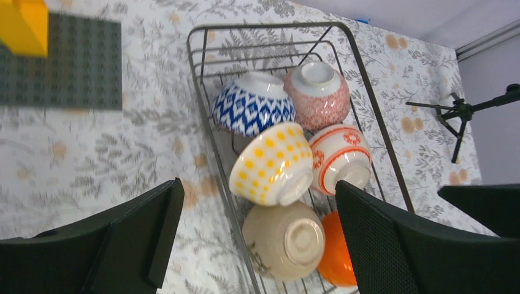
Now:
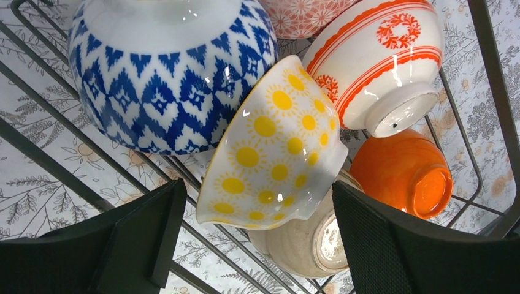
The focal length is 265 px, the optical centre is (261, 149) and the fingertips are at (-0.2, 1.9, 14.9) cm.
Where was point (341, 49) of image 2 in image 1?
[327, 140]
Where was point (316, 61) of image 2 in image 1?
[315, 143]
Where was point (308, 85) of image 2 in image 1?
[296, 135]
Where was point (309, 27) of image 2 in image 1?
[310, 124]
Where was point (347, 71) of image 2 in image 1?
[329, 150]
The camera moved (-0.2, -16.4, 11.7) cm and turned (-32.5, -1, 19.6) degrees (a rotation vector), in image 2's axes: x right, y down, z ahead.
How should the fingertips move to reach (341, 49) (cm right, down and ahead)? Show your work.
In image 1: (327, 140)
Lens distortion: small
Corrected for the turn = (327, 140) rotated by (32.5, 1, -19.6) degrees = (310, -61)
Shift in y = -61 − 49 = -110 px
Pixels from centre = -61 − 149 = -210 px
Depth = (focal length × move down − pixels from centre × move ahead) / shift = (265 × (-16.4) − (-210) × 11.7) / (-110) = (-4346 − (-2457)) / (-110) = -1889 / (-110) = 17.2 cm
Right of the camera ≈ 5.3 cm
Down from the camera ≈ -6.6 cm
From the fingertips = (right, down, depth) − fingertips = (5.3, -6.6, 17.2) − (-0.2, 1.9, 14.9) = (5.5, -8.5, 2.3) cm
If I closed now, would that point be between the fingertips? no
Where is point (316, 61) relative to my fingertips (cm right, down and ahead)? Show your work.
In image 1: (315, 143)
Lens distortion: small
Corrected for the turn = (315, 143) rotated by (32.5, 1, -19.6) degrees = (296, -51)
Shift in y = -51 − 61 = -112 px
Pixels from centre = -51 − 149 = -200 px
Depth = (focal length × move down − pixels from centre × move ahead) / shift = (265 × (-16.4) − (-200) × 11.7) / (-112) = (-4346 − (-2340)) / (-112) = -2006 / (-112) = 17.9 cm
Right of the camera = (x − centre x) × depth / focal length = (316 − 261) × 17.9 / 265 = 3.7 cm
Down from the camera = (y − centre y) × depth / focal length = (61 − 149) × 17.9 / 265 = -5.9 cm
From the fingertips = (right, down, depth) − fingertips = (3.7, -5.9, 17.9) − (-0.2, 1.9, 14.9) = (3.9, -7.8, 3.0) cm
If I closed now, would that point be between the fingertips? no
